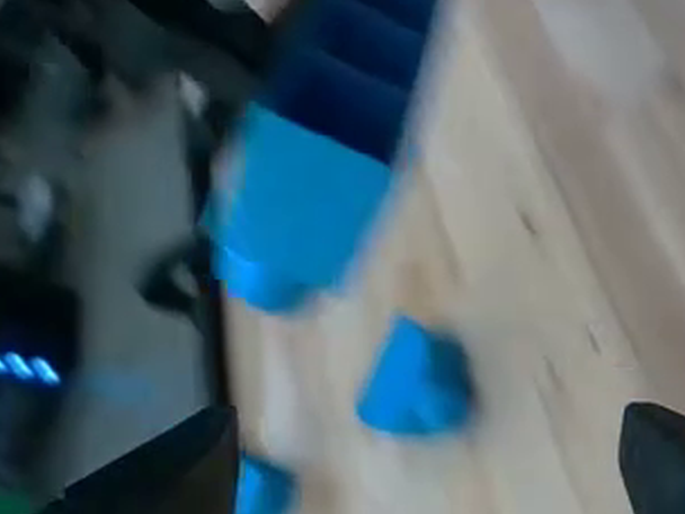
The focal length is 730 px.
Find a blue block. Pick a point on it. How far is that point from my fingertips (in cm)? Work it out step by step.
Where the fingertips would meet: pixel (428, 440), depth ≈ 11.0 cm
Blue block: pixel (415, 404), depth ≈ 39.0 cm
Forward = object depth − fingertip depth = 39.0 − 11.0 = 28.0 cm
Right of the fingertips ≈ 1.9 cm
Down from the fingertips ≈ 3.0 cm
Distance = √(forward² + right² + down²) = √(28.0² + 1.9² + 3.0²) = 28.2 cm
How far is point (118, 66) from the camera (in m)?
0.239
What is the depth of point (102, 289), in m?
3.419
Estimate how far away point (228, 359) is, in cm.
61.9
